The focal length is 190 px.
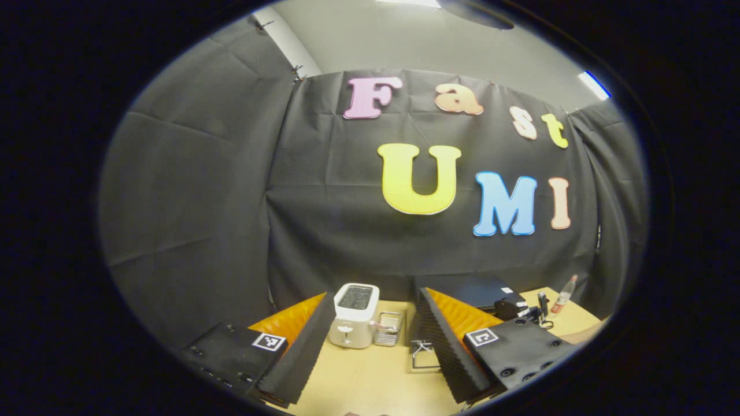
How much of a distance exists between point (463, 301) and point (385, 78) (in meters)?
1.166

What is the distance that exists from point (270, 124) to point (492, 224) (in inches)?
45.50

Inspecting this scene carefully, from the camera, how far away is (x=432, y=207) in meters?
0.719

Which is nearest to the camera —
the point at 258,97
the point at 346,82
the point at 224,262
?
the point at 224,262

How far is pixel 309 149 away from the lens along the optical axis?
0.783 m

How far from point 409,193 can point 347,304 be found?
51.9 cm

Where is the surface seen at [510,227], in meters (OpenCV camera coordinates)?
(0.646, 0.094, 0.672)

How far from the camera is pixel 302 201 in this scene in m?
0.778

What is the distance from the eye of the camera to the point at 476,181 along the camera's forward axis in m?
0.699

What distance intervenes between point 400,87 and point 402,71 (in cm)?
16.2

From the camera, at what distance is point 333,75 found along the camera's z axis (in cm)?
76.9

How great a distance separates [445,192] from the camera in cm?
71.0

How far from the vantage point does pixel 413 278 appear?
63.0cm

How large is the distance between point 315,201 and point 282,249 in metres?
0.296

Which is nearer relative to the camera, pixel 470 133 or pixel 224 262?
pixel 224 262

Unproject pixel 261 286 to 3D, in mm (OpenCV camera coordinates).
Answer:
(-489, 390, 653)

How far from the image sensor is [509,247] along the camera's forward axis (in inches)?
26.30

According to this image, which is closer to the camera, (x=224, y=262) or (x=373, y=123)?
(x=224, y=262)

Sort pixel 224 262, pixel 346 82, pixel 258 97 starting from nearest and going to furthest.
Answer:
pixel 224 262 → pixel 258 97 → pixel 346 82

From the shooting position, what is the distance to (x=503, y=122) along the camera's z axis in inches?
26.01

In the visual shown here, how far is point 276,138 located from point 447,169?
2.705ft

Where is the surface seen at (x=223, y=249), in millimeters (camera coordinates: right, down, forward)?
(-536, 165, 498)
